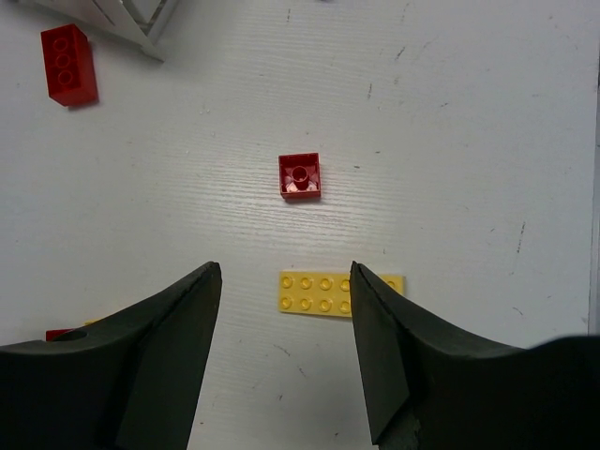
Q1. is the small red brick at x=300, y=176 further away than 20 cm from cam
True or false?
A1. True

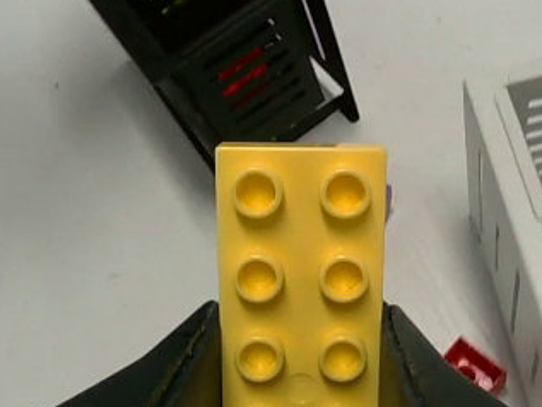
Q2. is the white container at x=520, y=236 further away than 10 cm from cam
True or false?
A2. True

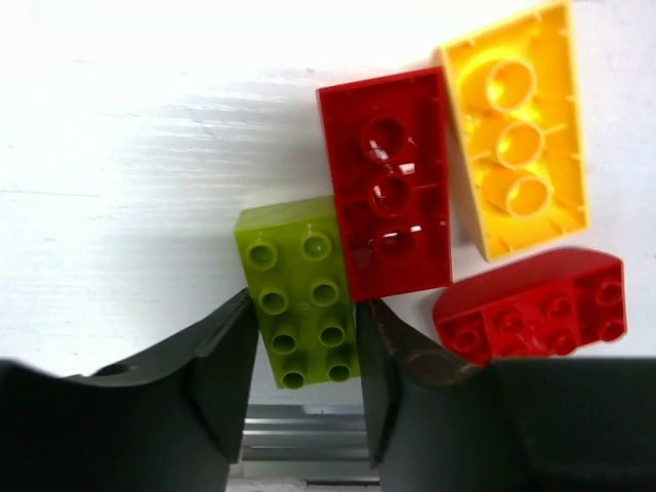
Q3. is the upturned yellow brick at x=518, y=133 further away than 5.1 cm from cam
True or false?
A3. True

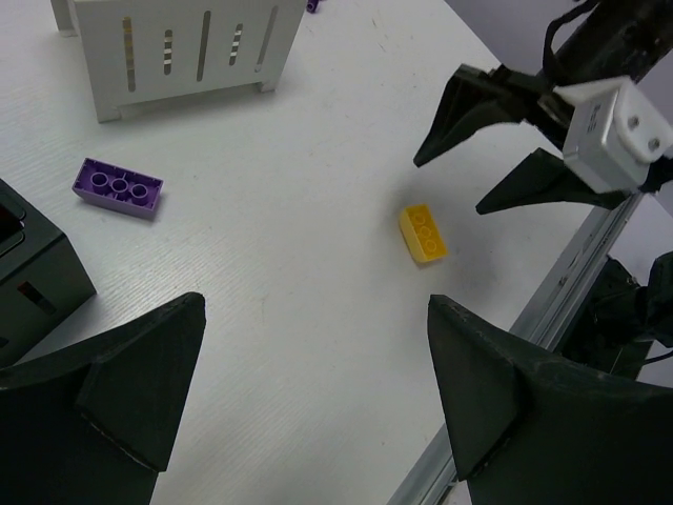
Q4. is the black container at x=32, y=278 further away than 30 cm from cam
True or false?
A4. False

